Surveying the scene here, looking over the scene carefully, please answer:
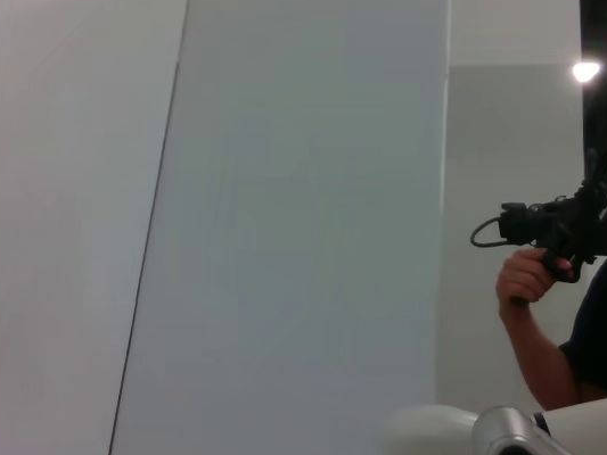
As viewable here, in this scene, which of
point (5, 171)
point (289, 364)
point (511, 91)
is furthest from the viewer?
point (511, 91)

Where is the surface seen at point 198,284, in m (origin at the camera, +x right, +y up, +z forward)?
(-0.131, -0.072, 0.866)

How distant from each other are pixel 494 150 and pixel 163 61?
1067 mm

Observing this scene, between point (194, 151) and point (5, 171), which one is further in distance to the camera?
point (194, 151)

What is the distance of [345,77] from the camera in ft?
3.030

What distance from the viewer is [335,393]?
798 mm

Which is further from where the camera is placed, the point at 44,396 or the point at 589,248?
the point at 589,248

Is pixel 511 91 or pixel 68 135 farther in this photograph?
pixel 511 91

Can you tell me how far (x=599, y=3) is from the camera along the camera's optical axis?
3.000 meters

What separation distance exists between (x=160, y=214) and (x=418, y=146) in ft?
1.133

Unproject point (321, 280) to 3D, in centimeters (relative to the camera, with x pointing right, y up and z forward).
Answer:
(2.2, -6.4, 84.1)

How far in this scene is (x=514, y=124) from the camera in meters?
1.792

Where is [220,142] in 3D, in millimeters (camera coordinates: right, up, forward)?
(-111, 114, 926)

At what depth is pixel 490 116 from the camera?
1.813 m

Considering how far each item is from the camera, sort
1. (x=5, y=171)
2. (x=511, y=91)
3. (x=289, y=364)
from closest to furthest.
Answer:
(x=5, y=171), (x=289, y=364), (x=511, y=91)

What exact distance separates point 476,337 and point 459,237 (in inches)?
9.85

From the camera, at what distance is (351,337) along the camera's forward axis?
2.671 feet

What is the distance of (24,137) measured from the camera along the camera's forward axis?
66.8 centimetres

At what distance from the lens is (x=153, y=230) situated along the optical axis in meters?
0.902

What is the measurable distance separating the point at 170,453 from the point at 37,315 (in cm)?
23.9

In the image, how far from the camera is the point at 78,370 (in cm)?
75.1

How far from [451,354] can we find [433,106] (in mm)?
872

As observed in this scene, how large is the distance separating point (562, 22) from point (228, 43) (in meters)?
1.254
